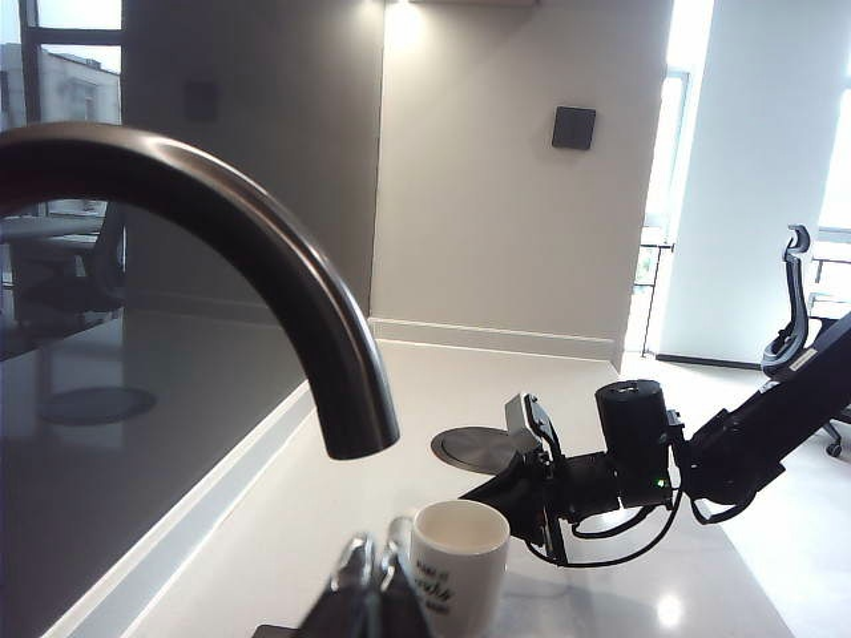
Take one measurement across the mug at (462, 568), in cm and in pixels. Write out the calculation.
Actual size: about 7.6 cm
Opposite edges: (411, 566), (504, 571)
Size in pixels = sqrt((504 - 411)^2 + (571 - 566)^2) = 93 px
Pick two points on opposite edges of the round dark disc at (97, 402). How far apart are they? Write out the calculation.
Actual size: about 3.0 cm
Opposite edges: (97, 387), (97, 424)
Size in pixels = 424 - 387 = 37 px
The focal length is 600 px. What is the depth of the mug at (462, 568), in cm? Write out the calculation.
Distance from the camera = focal length * actual size / size in pixels = 600 * 7.6 / 93 = 49.0 cm
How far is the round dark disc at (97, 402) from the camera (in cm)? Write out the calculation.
Distance from the camera = focal length * actual size / size in pixels = 600 * 3.0 / 37 = 48.6 cm
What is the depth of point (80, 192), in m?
0.172
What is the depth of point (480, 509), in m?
0.525
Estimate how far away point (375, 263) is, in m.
1.393
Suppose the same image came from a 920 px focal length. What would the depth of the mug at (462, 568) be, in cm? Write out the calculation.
Distance from the camera = focal length * actual size / size in pixels = 920 * 7.6 / 93 = 75.2 cm
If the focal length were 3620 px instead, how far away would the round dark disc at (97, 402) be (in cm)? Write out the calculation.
Distance from the camera = focal length * actual size / size in pixels = 3620 * 3.0 / 37 = 293.5 cm
